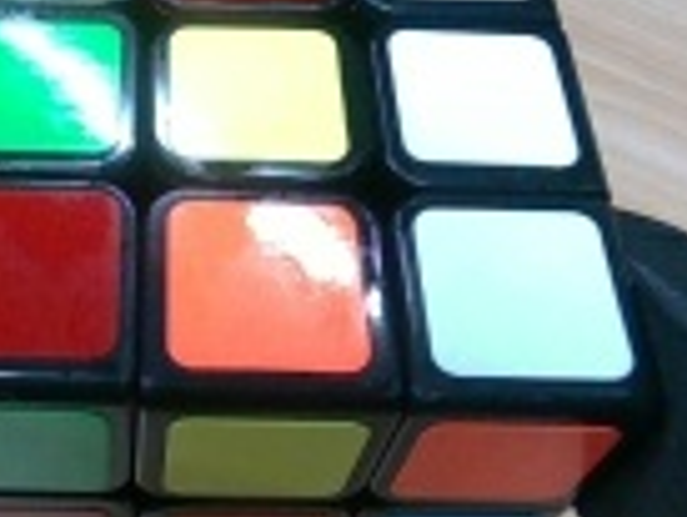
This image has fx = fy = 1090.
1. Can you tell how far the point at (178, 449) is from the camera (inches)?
2.9
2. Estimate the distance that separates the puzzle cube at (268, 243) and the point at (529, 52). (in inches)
1.1
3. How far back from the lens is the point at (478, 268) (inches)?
3.0
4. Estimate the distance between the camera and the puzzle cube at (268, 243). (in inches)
2.9
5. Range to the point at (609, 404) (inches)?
2.9
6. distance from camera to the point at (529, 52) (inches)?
3.5
